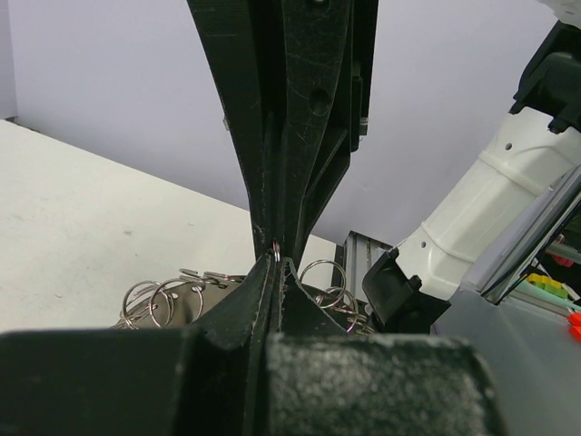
- How far is the spot at (451, 334) from where the picture was taken?
(A) 567mm (B) 371mm
- A
- How much distance separates the camera from the spot at (36, 51)?
(A) 364mm (B) 106mm (C) 197mm (D) 675mm
- D
- Of the spot at (172, 193) and the spot at (49, 233), which sits deeper in the scene?
(A) the spot at (172, 193) (B) the spot at (49, 233)
- A
- How far is the spot at (488, 74) from me, looking through this camera?
(A) 815mm (B) 555mm (C) 378mm
- B
- How far is the spot at (429, 204) beyond the spot at (221, 271) as seen from the camera?
(A) 327mm (B) 149mm (C) 68mm (D) 716mm
- B
